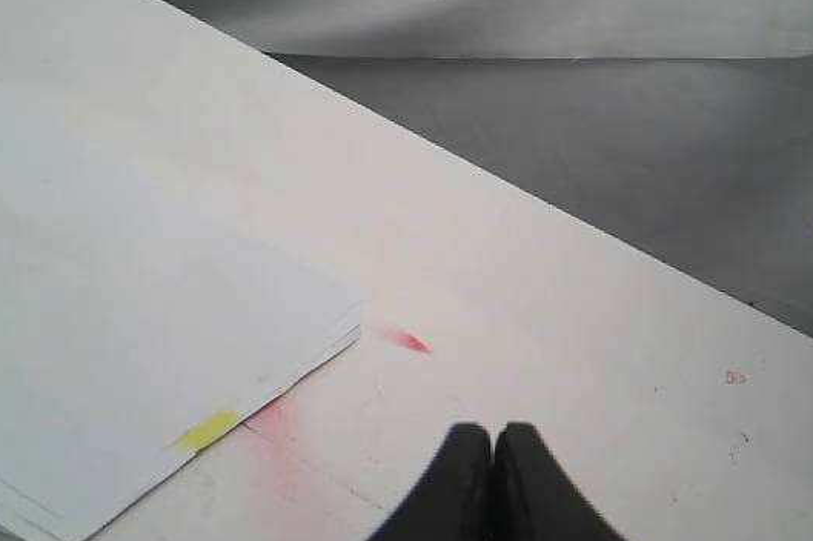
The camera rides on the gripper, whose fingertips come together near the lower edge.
The fingertips would draw level with the paper at [149, 325] after a forward move of 25.2cm.
The lateral correction needed for the paper at [149, 325] is to the left.
